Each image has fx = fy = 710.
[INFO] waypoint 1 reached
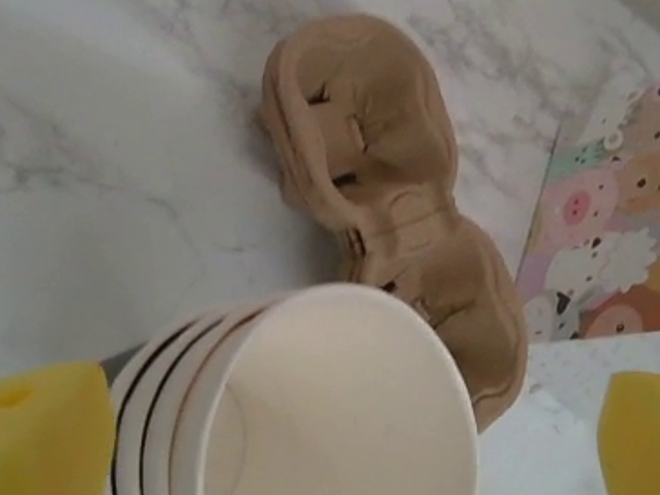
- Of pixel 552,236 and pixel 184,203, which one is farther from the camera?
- pixel 552,236
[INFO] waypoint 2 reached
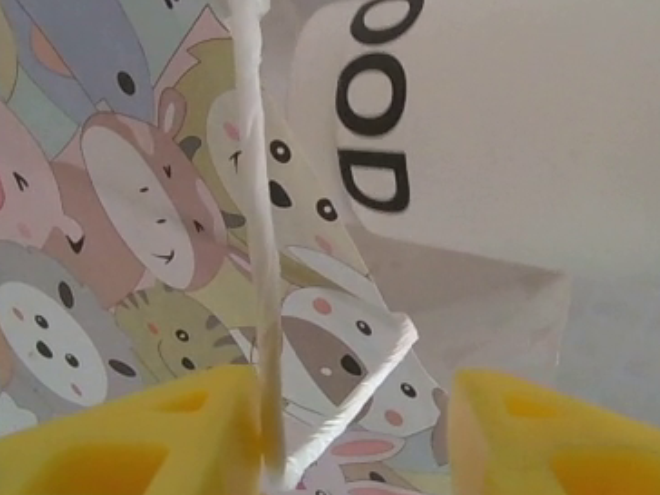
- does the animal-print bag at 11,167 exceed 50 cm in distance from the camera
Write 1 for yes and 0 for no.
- 0
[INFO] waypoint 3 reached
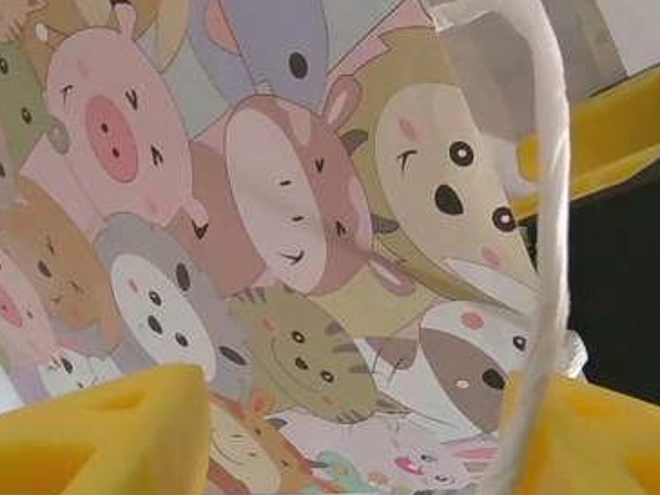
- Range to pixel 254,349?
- 22.0 cm
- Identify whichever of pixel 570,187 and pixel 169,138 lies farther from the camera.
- pixel 169,138
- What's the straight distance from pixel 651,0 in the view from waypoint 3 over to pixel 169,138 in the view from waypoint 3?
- 51.0 cm
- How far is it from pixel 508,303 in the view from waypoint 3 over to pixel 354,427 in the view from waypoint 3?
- 7.9 cm
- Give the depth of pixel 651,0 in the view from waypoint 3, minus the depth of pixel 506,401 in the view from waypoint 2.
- 48.2 cm
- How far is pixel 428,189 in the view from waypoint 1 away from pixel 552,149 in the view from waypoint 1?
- 21.9 cm
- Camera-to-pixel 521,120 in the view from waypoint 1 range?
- 52.9 cm
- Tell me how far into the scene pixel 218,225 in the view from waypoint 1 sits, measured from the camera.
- 35.2 cm
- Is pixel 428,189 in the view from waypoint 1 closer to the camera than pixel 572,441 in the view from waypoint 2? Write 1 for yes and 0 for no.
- 0
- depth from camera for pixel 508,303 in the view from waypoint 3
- 16.0 cm
